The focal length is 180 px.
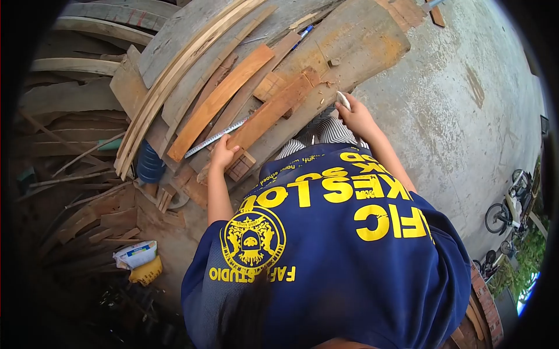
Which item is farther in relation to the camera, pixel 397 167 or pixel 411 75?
pixel 411 75

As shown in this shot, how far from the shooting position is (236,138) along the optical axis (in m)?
0.556

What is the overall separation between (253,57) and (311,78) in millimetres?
221

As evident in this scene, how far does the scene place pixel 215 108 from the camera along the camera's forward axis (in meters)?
0.562

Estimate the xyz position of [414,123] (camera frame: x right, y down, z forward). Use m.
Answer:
(1.141, -0.439, 1.169)

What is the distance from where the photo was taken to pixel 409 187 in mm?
316

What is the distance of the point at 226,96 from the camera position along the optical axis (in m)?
0.550

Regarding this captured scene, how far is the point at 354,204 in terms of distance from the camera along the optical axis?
0.606ft

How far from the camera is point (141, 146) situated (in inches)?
43.78

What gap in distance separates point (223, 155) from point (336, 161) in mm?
353

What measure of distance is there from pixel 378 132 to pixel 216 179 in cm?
42.7

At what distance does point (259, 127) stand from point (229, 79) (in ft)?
0.694

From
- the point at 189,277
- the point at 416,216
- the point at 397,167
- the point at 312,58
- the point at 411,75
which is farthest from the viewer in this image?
the point at 411,75

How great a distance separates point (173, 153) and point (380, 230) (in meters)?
0.694

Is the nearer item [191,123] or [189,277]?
[189,277]

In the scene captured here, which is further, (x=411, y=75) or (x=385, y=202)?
(x=411, y=75)

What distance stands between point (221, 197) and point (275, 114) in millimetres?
298

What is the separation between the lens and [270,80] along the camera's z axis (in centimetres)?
53.7

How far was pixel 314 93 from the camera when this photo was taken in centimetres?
58.6

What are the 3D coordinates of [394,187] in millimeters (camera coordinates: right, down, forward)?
(139, 15, 189)

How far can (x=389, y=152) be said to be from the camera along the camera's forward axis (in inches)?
12.80

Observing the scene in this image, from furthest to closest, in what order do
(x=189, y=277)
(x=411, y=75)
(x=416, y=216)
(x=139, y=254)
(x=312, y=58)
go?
(x=139, y=254), (x=411, y=75), (x=312, y=58), (x=189, y=277), (x=416, y=216)

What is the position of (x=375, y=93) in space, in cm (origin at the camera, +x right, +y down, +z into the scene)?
(71.4, -62.1, 112.4)
